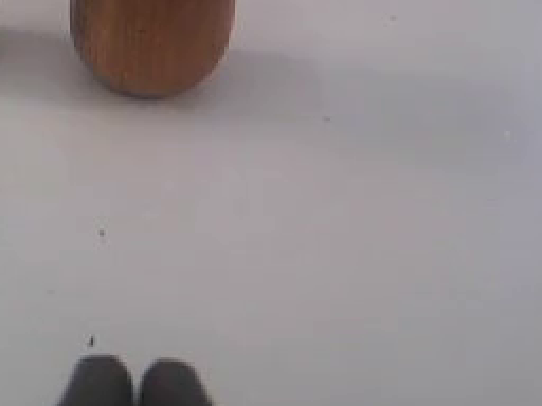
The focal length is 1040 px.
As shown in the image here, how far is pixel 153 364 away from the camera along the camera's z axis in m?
0.343

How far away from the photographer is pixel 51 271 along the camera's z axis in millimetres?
379

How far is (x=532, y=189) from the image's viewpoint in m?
0.479

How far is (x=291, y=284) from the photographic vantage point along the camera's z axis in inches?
15.63

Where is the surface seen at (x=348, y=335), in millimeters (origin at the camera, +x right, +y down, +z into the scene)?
(27, 47, 380)

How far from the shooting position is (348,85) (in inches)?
20.91

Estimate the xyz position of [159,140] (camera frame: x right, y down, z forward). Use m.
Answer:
(-0.049, -0.028, 0.463)

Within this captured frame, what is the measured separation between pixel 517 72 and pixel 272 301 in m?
0.244

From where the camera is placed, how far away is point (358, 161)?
47.4 centimetres

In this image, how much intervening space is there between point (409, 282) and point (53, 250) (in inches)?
5.36

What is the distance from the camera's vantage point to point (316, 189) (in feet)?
1.483

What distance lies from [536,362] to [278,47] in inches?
9.25

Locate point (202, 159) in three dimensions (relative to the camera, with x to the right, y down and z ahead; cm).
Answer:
(-3.0, -1.9, 45.6)

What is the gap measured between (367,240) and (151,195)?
0.291 feet

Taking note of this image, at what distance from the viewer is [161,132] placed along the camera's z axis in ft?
1.542

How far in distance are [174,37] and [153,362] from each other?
167 millimetres

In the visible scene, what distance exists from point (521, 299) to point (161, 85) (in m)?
0.179

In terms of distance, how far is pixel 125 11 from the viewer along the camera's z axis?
450 millimetres
